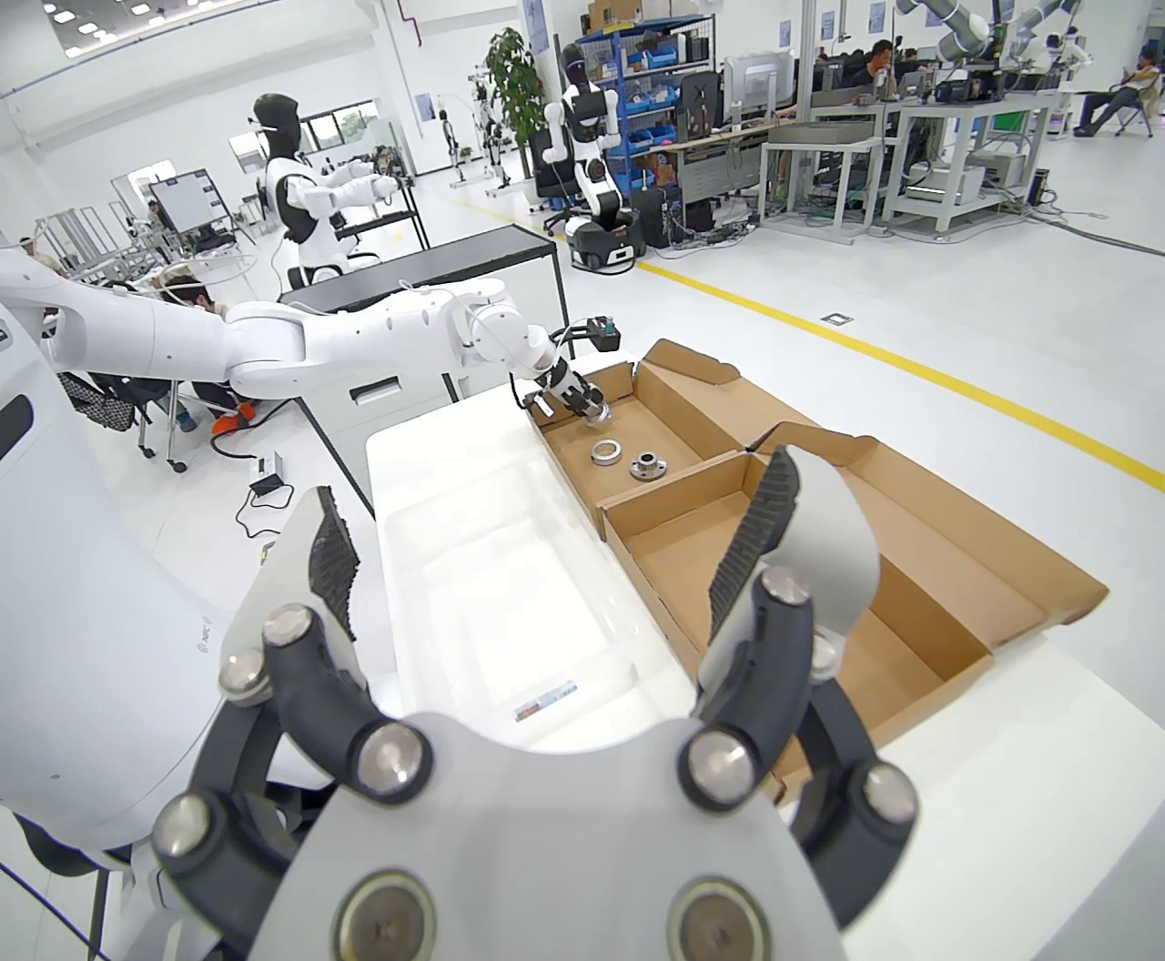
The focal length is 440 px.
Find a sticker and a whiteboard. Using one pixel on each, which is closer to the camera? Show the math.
Sticker: at (556, 695), depth ≈ 44.1 cm
Whiteboard: at (192, 201), depth ≈ 405.5 cm
Compare the depths: 44.1 < 405.5
Closer: sticker
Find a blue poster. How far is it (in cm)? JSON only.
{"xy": [540, 31], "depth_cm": 424.8}
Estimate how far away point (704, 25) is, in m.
4.09
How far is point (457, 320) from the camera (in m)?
0.57
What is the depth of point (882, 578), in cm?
42.1
